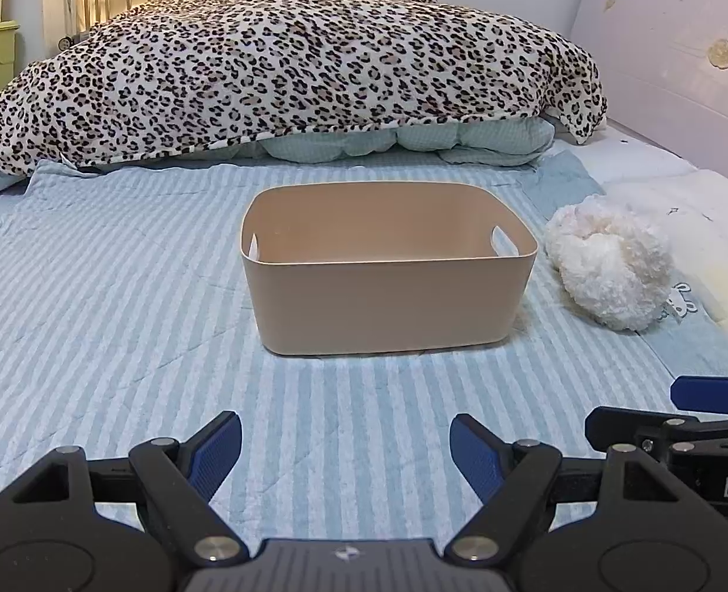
Can you measure the fluffy white plush at <609, 265> to the leopard-print blanket at <287, 66>? A rough figure will do. 68 centimeters.
Distance between the beige plastic bin at <388, 307> and the point at <543, 165> please
A rough figure will do. 73 centimeters.
Is the distance from the camera to the point at <57, 347> greater than the distance to the leopard-print blanket at <287, 66>? No.
Where along the depth axis is the fluffy white plush at <609, 265>, counting from the camera? A rough figure will do. 47 centimeters.
Determine whether the beige plastic bin at <388, 307> is positioned farther from the camera than the point at <152, 316>. No.
